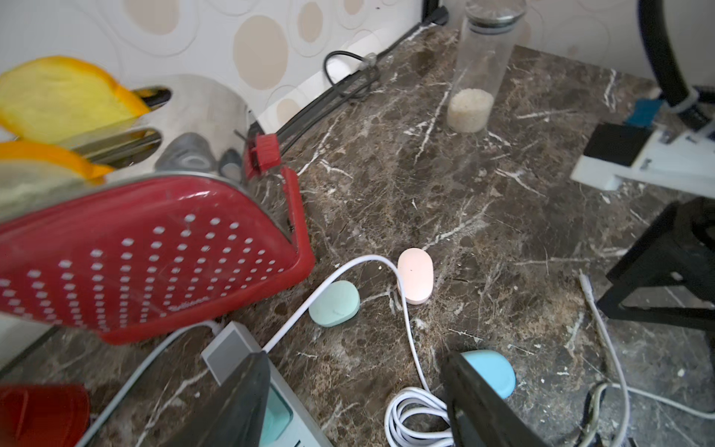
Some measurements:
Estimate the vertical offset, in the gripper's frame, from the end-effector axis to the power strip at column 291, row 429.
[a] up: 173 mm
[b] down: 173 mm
b
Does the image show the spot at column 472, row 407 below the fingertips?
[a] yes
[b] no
a
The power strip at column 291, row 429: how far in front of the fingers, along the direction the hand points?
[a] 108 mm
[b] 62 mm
b
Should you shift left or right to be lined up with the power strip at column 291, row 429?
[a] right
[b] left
b
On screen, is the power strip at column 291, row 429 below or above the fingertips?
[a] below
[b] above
a
